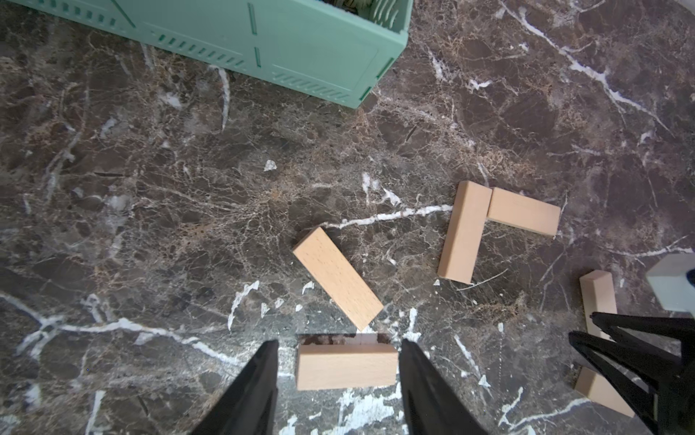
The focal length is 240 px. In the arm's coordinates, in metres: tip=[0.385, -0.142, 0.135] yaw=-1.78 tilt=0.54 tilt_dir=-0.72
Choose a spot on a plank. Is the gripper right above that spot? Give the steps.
Plank: at (317, 252)
Where the gripper would land: (301, 278)
Offset right in the picture: about 0.011 m
Offset up in the picture: about 0.023 m
Picture right, in the arm's axes = (cos(yaw), sin(yaw)) = (cos(-1.78), sin(-1.78)) = (-0.208, -0.978)
Picture up, in the arm's axes = (-sin(yaw), cos(yaw)) = (0.978, -0.208)
Move = offset right * picture right + offset up * picture up = 0.011 * (-0.208, -0.978) + 0.023 * (0.978, -0.208) = (0.020, -0.016) m
Goal = tip + move = (0.385, -0.142) + (0.020, -0.016) = (0.405, -0.158) m
Distance to move = sqrt(0.020^2 + (-0.016)^2) = 0.026 m
Lined up (within 0.02 m)? 0.026 >= 0.02, so no
